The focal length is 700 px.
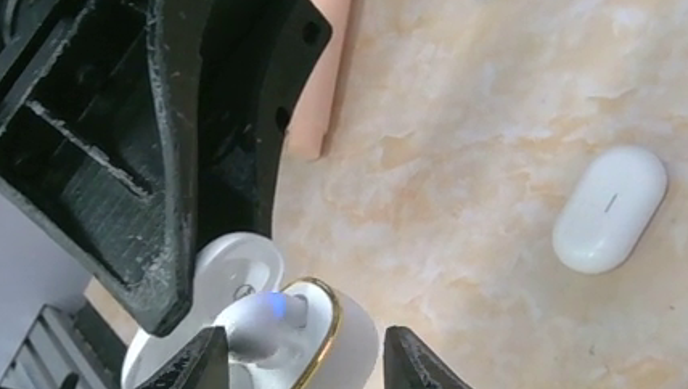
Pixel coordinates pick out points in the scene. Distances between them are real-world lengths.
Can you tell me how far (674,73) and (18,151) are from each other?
1.054 ft

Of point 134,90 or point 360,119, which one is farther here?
point 360,119

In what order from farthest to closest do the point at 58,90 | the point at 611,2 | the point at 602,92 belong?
the point at 611,2
the point at 602,92
the point at 58,90

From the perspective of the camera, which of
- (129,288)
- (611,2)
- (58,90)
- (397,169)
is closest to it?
(129,288)

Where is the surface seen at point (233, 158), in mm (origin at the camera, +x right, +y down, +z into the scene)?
(-33, -10, 206)

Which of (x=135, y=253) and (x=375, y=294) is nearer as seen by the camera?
(x=135, y=253)

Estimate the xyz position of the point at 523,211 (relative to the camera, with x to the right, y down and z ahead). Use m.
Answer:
(0.100, 0.010, 0.393)

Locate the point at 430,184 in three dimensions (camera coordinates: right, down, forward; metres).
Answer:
(0.055, -0.006, 0.451)

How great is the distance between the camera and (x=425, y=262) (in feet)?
1.39

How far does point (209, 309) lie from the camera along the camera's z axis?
6.48 inches

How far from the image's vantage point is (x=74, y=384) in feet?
2.08

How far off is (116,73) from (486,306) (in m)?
0.25

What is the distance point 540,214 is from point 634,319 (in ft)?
0.27

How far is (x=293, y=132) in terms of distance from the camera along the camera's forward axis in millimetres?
530

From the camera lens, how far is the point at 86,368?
2.090ft

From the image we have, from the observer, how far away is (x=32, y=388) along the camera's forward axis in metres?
0.69

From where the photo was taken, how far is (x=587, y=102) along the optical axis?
39.9cm

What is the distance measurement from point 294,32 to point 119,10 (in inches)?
2.22

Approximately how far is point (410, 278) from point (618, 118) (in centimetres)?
14.8

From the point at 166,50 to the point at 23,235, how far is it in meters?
0.63

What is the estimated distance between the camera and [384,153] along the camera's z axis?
493 millimetres

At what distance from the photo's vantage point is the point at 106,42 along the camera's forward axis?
19.7cm

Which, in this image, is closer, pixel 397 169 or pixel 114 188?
pixel 114 188
